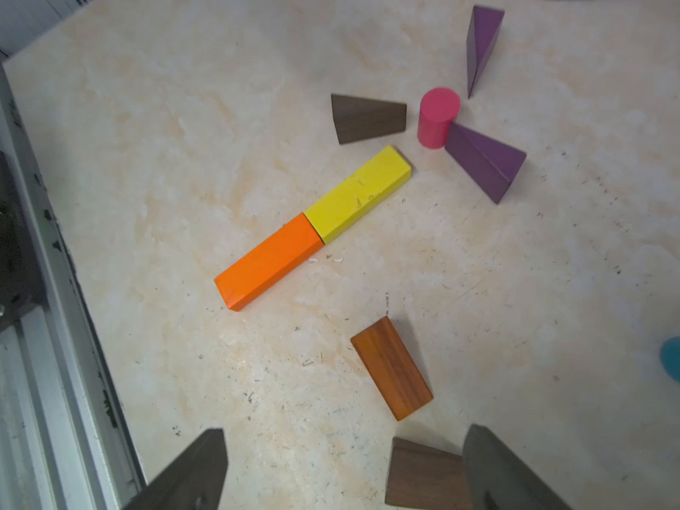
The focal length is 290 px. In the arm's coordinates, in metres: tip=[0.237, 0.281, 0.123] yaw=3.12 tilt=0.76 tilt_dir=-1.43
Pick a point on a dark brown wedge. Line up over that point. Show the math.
Dark brown wedge: pixel (425, 479)
Going straight down, the gripper lands at: (374, 395)
Error right in the image: about 0.031 m
Error up in the image: about -0.042 m
Image right, in the arm's axes = (cos(yaw), sin(yaw)) = (cos(3.12), sin(3.12)) = (-1.000, 0.022)
Image up, in the arm's axes = (-sin(yaw), cos(yaw)) = (-0.022, -1.000)
Move = error right * image right + error up * image up = 0.031 * (-1.000, 0.022) + (-0.042) * (-0.022, -1.000) = (-0.030, 0.043) m
Target = tip + move = (0.237, 0.281) + (-0.030, 0.043) = (0.207, 0.324) m
Distance to move = sqrt((-0.030)^2 + 0.043^2) = 0.052 m
Lined up before moving (within 0.02 m)? 0.052 >= 0.02, so no
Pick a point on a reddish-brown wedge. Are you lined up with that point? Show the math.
Reddish-brown wedge: pixel (391, 373)
Going straight down, the gripper lands at: (374, 395)
Error right in the image: about 0.013 m
Error up in the image: about 0.014 m
Image right, in the arm's axes = (cos(yaw), sin(yaw)) = (cos(3.12), sin(3.12)) = (-1.000, 0.022)
Image up, in the arm's axes = (-sin(yaw), cos(yaw)) = (-0.022, -1.000)
Move = error right * image right + error up * image up = 0.013 * (-1.000, 0.022) + 0.014 * (-0.022, -1.000) = (-0.013, -0.014) m
Target = tip + move = (0.237, 0.281) + (-0.013, -0.014) = (0.224, 0.267) m
Distance to move = sqrt((-0.013)^2 + (-0.014)^2) = 0.019 m
Lined up (within 0.02 m)? 0.019 < 0.02, so yes
